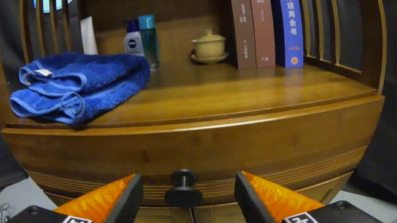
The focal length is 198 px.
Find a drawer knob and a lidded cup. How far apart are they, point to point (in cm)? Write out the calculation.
Drawer knob: at (183, 186), depth ≈ 16.8 cm
Lidded cup: at (209, 45), depth ≈ 39.6 cm
Offset in the image plane ≈ 22.4 cm
Depth offset = 39.6 − 16.8 = 22.8 cm
Distance = √(offset in the image plane² + depth offset²) = √(22.4² + 22.8²) = 32.0 cm
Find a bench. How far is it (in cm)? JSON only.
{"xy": [232, 90], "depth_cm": 24.4}
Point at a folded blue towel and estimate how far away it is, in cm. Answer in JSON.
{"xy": [77, 86], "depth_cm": 20.6}
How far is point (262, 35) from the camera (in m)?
0.328
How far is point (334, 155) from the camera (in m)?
0.188
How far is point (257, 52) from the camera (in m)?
0.342
